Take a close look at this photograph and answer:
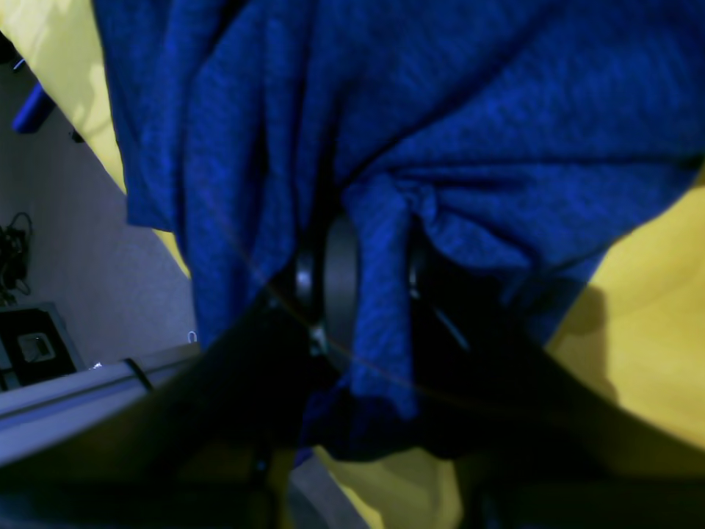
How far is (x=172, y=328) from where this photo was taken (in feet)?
4.822

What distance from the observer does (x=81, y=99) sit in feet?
0.861

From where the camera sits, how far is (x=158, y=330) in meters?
1.511

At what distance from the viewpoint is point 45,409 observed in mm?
184

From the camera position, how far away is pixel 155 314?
1517 mm
